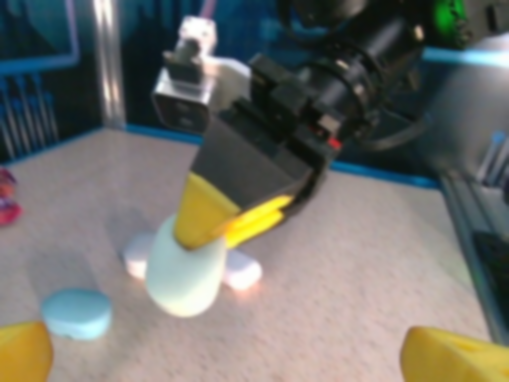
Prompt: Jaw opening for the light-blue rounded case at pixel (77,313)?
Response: 5.7 centimetres, roughly.

